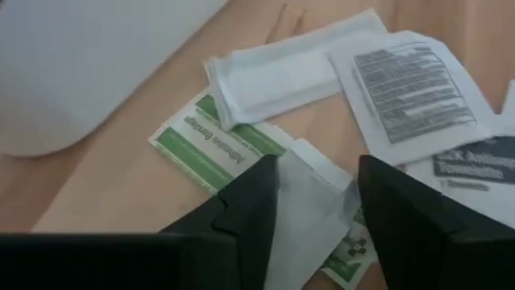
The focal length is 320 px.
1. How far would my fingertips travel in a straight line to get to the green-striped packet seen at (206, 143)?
42 mm
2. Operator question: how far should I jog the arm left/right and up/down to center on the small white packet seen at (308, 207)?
left: 4 mm, down: 7 mm
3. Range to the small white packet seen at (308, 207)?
103 mm
